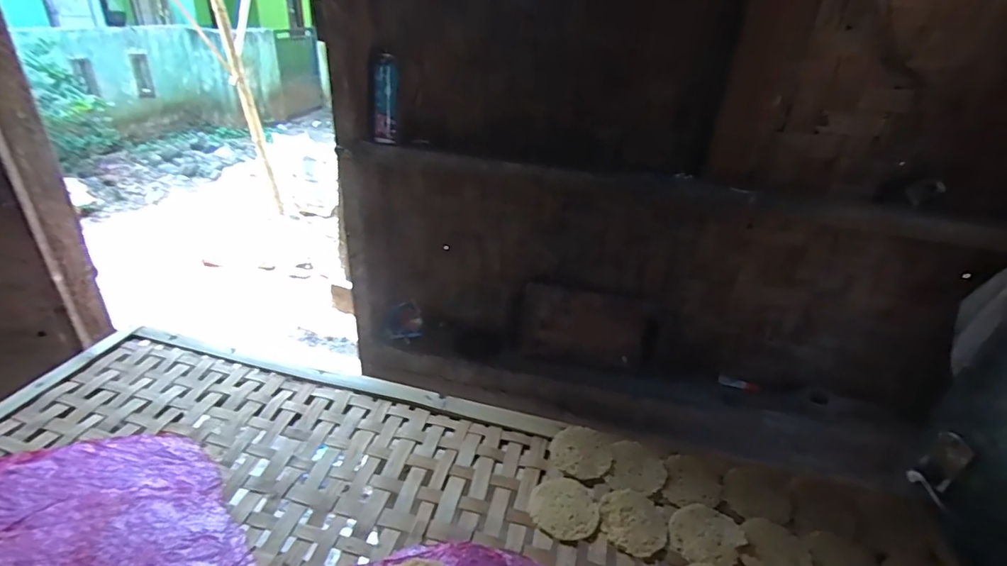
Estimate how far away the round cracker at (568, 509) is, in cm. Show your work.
Edge pixels: (527, 509), (598, 509)
Physical size: about 8.5 cm
Size in pixels = 598 - 527 = 71 px
Focal length: about 500 px
Distance = focal length * physical size / size in pixels = 500 * 8.5 / 71 = 59.9 cm
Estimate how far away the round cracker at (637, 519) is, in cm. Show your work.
Edge pixels: (633, 490), (633, 556)
Physical size: about 7.8 cm
Size in pixels = 556 - 490 = 66 px
Distance = focal length * physical size / size in pixels = 500 * 7.8 / 66 = 59.1 cm
